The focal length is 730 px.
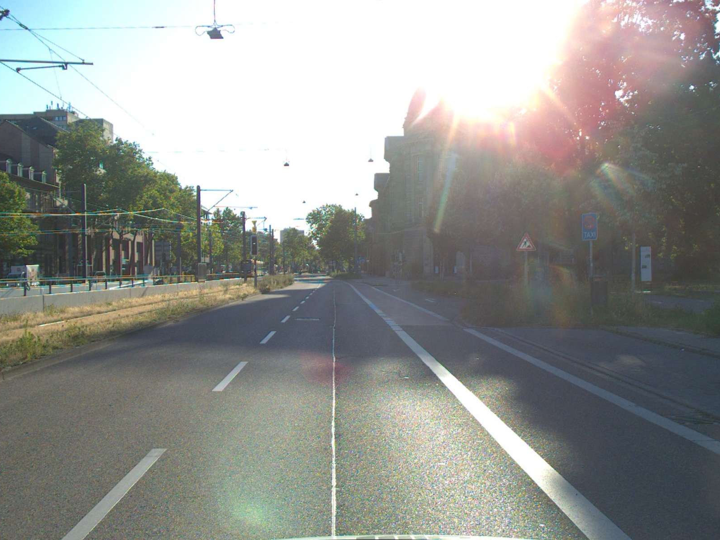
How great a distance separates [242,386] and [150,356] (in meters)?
3.85

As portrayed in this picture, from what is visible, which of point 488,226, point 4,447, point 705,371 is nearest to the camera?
point 4,447

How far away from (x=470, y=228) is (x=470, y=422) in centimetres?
3990

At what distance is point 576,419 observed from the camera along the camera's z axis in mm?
7573

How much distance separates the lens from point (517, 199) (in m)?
32.3

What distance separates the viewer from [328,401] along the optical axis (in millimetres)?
8496

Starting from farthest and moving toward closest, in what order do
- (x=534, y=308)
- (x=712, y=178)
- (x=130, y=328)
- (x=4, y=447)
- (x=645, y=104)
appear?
(x=645, y=104)
(x=712, y=178)
(x=534, y=308)
(x=130, y=328)
(x=4, y=447)

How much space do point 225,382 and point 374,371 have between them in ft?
7.82

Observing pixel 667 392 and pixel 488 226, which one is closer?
pixel 667 392

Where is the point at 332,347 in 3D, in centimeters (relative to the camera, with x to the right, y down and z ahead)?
(-54, 145, 1434)

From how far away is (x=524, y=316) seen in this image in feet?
64.4

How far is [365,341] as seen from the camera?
15.4 metres

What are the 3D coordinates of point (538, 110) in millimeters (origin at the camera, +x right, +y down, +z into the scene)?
(11193, -9500, 45158)

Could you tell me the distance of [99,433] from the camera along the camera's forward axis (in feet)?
22.4

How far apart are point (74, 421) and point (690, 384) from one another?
747cm

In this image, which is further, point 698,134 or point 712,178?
point 698,134

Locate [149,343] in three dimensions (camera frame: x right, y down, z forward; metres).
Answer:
(-4.32, 1.43, 15.03)

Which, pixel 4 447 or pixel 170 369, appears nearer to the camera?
pixel 4 447

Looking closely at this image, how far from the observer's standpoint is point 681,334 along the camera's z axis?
1456 centimetres

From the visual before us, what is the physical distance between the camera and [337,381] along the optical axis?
1016cm

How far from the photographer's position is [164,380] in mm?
10035

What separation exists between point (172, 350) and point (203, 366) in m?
2.47

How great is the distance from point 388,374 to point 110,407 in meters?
4.16
